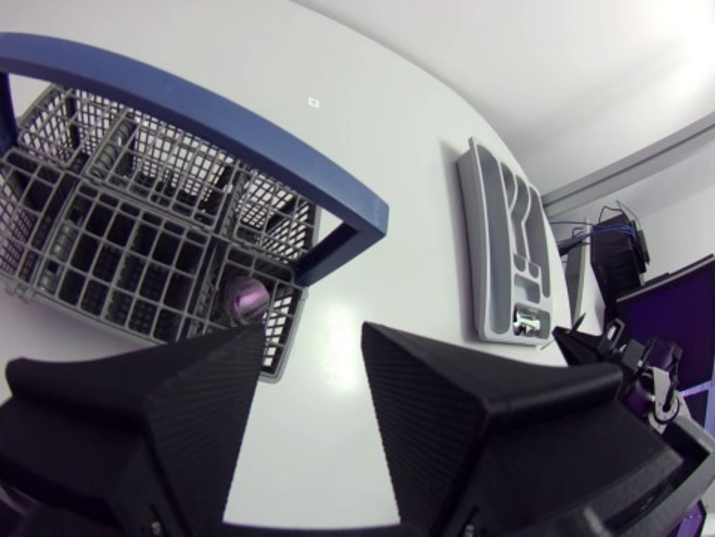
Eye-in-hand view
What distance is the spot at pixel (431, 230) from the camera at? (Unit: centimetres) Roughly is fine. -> Approximately 50 cm
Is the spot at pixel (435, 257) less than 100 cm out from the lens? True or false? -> True
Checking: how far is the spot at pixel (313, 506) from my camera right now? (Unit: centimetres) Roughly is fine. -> Approximately 29 cm
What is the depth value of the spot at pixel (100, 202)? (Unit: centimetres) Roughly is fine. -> Approximately 14 cm
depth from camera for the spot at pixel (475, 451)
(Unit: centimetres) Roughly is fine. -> Approximately 4 cm
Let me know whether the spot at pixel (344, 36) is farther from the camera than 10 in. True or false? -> True
